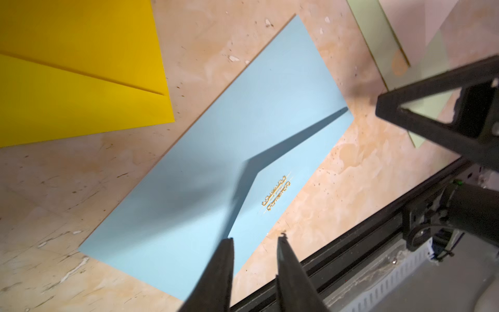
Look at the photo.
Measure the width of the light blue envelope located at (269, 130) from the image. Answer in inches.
4.3 in

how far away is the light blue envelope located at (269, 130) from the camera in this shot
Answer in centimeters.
14.9 cm

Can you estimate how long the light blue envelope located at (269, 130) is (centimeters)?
22.2 cm

